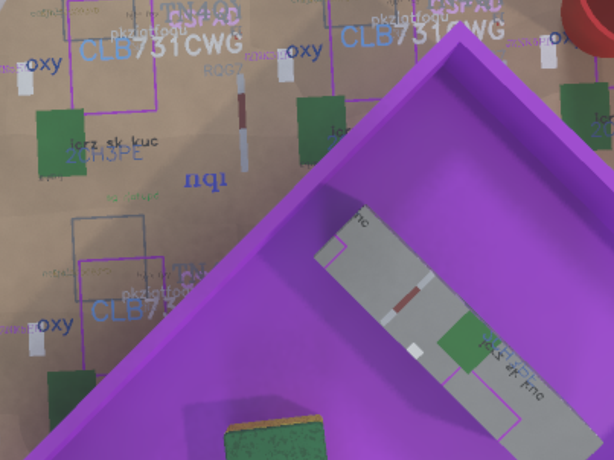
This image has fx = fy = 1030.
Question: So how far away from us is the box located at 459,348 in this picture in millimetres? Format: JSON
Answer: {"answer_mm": 558}

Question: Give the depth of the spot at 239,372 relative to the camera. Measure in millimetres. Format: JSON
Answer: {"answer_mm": 647}

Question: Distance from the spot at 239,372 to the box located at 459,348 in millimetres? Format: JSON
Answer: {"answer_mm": 155}

